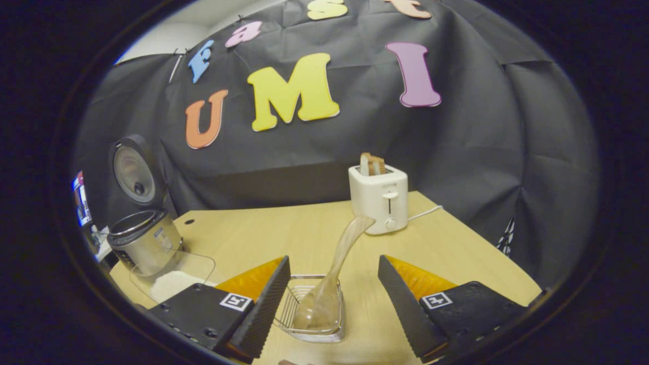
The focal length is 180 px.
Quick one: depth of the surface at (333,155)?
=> 25 inches.
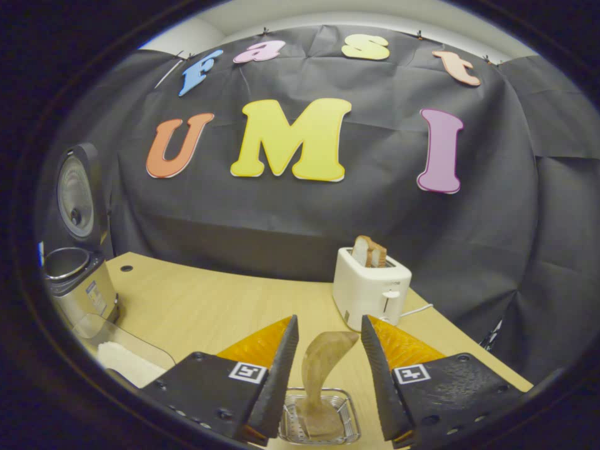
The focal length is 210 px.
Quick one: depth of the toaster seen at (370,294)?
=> 14 inches.
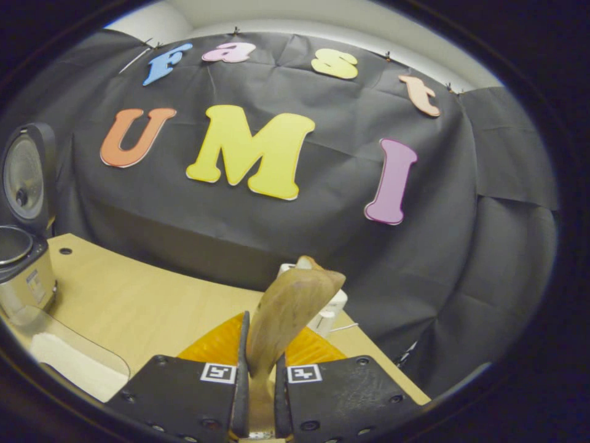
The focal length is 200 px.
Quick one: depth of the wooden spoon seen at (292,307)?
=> 3 inches.
